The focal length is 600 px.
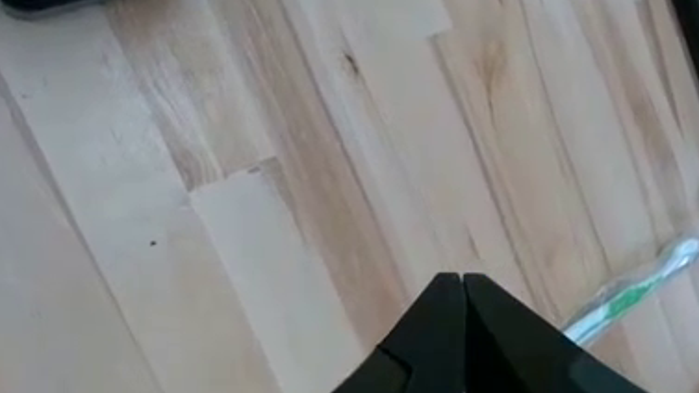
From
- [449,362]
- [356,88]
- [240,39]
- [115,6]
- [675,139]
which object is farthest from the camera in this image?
[675,139]

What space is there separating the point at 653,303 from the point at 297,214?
274 millimetres

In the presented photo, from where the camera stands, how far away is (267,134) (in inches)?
11.12

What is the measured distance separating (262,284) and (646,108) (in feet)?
1.025

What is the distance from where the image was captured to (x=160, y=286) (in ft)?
0.832

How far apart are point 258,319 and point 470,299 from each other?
0.194m

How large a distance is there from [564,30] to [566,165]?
92 mm

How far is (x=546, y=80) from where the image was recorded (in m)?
0.374

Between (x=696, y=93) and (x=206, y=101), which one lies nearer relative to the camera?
(x=206, y=101)

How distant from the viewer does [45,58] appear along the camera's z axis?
0.243m

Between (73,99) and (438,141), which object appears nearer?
(73,99)

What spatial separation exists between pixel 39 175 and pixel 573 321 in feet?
0.981

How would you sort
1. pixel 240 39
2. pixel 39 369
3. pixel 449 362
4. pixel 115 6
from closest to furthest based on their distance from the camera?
pixel 449 362
pixel 39 369
pixel 115 6
pixel 240 39

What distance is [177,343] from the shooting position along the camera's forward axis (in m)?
0.255

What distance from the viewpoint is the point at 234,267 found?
269mm

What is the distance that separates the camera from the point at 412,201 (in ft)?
1.039

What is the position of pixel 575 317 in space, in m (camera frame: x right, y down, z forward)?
(0.142, 0.076, 0.366)

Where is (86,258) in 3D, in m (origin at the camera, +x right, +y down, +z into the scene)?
(-0.101, 0.024, 0.242)

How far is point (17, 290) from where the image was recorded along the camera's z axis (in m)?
0.231

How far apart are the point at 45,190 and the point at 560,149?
286 millimetres

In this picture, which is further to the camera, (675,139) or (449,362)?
(675,139)

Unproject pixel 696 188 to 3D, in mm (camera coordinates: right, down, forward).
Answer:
(269, -7, 442)

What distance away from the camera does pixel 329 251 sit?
0.956 ft
